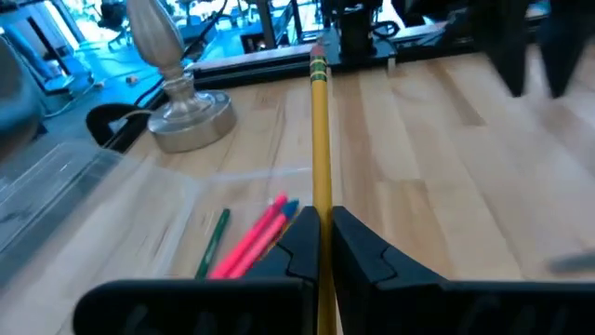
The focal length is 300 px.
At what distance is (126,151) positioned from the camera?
461 millimetres

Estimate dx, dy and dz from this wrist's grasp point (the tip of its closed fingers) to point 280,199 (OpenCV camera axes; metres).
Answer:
(-0.029, 0.009, 0.187)

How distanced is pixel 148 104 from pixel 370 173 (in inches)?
16.38

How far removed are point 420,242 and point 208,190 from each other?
23.0cm

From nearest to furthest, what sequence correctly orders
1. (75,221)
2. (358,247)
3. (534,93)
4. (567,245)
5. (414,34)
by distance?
(358,247), (567,245), (75,221), (534,93), (414,34)

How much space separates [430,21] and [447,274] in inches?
8.52

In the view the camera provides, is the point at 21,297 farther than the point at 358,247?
Yes

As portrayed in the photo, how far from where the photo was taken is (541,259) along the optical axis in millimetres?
212

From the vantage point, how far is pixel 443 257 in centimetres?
22.7

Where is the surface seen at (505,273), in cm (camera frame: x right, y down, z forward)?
(14.4, 7.2, 20.9)

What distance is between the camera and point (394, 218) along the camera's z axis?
265 millimetres

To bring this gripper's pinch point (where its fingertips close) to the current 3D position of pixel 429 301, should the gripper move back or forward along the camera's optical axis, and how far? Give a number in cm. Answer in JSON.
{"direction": "back", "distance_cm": 7.1}

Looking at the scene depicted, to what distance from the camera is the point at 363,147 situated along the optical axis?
0.36 metres

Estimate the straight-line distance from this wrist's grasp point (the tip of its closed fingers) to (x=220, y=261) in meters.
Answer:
0.18

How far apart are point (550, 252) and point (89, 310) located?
0.906 ft

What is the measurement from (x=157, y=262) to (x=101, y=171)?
0.741ft

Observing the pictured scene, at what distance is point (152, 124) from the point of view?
17.39 inches

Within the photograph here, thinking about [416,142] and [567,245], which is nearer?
[567,245]

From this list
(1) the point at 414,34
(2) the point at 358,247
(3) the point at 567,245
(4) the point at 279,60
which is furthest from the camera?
(4) the point at 279,60

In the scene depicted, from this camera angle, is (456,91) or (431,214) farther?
(456,91)

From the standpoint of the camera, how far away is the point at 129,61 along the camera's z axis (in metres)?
3.47

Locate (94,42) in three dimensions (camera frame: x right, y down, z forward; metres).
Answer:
(-2.409, -1.503, 3.495)

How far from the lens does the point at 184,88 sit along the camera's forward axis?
1.394 ft

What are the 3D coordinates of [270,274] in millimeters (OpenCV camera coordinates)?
(-6, 21, 61)

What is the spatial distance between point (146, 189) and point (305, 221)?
0.34 meters

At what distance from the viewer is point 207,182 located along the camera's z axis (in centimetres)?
35.8

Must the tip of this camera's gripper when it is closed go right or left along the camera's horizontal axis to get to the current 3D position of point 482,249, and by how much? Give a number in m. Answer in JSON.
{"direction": "right", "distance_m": 0.129}
